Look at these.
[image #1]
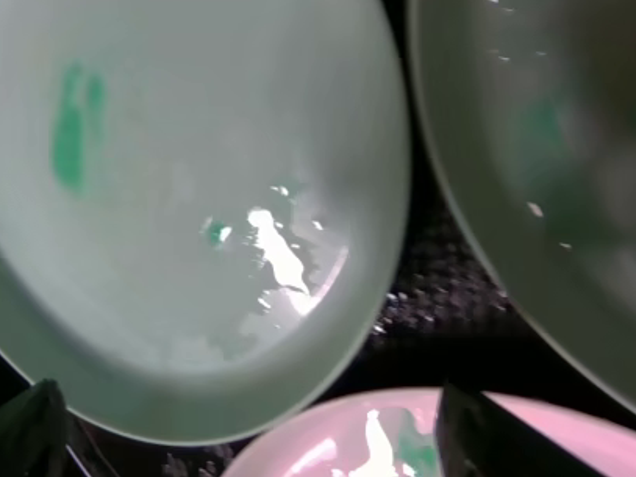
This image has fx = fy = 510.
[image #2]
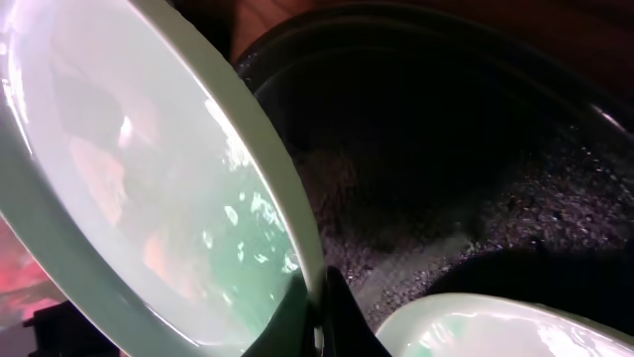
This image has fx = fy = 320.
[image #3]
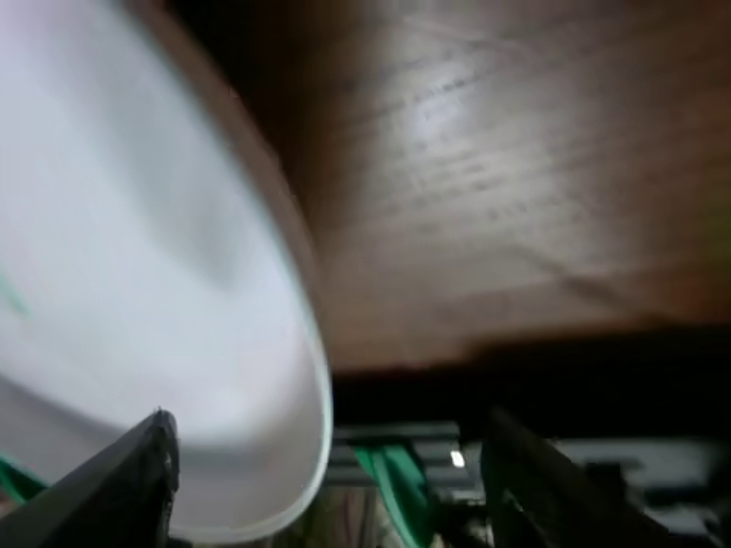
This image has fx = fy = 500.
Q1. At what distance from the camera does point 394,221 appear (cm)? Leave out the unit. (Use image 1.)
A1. 12.0

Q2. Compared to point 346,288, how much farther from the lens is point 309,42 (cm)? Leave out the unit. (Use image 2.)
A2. 9.3

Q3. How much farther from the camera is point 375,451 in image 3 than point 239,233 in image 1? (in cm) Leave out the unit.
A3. 3.9

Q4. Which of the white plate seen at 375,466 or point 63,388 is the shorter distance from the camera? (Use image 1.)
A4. white plate seen at 375,466

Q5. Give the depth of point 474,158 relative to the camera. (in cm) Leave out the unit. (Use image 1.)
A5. 11.6

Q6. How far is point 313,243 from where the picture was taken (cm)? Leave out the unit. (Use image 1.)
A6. 14.2

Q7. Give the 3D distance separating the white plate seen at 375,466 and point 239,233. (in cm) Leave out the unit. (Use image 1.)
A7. 8.1

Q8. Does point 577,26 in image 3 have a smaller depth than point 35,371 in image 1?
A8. yes

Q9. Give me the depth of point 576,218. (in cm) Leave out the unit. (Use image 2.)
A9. 10.8

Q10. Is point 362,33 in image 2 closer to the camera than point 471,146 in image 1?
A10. no

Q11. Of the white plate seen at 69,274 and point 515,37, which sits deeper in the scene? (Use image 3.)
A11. white plate seen at 69,274

